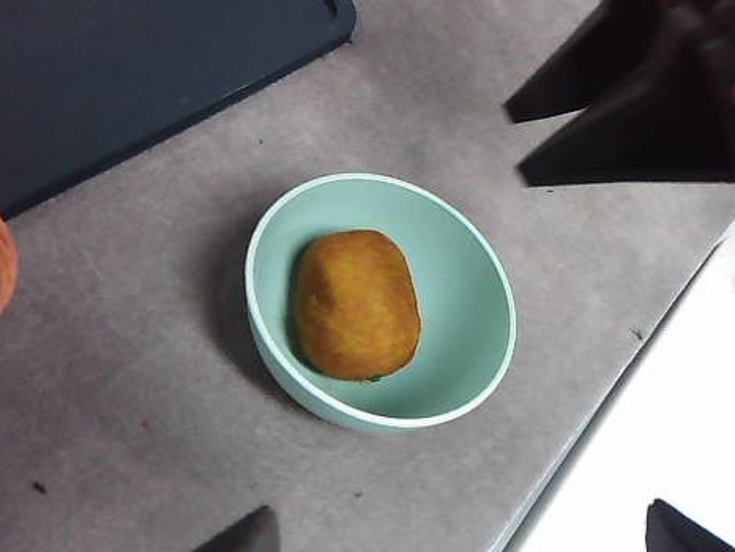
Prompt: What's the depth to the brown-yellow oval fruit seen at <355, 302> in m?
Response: 0.305m

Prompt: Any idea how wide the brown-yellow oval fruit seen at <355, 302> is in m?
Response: 0.053m

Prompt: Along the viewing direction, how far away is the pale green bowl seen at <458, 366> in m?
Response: 0.338m

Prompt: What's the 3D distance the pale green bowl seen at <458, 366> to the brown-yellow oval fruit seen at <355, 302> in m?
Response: 0.061m

